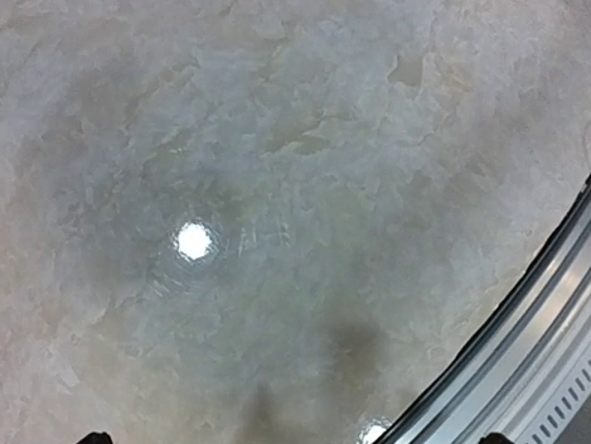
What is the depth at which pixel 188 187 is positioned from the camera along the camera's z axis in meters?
0.32

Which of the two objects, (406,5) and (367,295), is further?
(406,5)

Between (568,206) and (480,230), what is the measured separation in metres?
0.10

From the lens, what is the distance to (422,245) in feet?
1.07

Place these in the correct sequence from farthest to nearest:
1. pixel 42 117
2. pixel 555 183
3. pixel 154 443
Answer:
pixel 555 183, pixel 42 117, pixel 154 443

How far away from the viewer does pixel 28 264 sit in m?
0.30

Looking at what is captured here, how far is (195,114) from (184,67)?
1.78 inches

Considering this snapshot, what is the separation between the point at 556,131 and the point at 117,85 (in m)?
0.40

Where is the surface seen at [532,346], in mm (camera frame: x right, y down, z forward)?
(203, 104, 318)

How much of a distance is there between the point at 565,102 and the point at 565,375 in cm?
26.2

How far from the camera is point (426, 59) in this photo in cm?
35.3

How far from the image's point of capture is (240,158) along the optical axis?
0.32 meters

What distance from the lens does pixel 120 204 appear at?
12.26 inches

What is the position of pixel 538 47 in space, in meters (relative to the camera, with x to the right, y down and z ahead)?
(0.249, -0.182, 0.370)

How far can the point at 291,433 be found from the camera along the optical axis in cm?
29.4

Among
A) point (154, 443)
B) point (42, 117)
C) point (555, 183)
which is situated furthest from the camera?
point (555, 183)

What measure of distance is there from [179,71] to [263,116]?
8.2 cm

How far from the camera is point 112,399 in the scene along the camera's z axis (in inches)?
11.32

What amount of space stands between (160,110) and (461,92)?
0.26m

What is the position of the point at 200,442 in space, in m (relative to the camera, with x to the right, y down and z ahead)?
(-0.071, 0.164, 0.288)

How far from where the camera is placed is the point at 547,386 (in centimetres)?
31.3

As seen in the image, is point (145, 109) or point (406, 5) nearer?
point (145, 109)
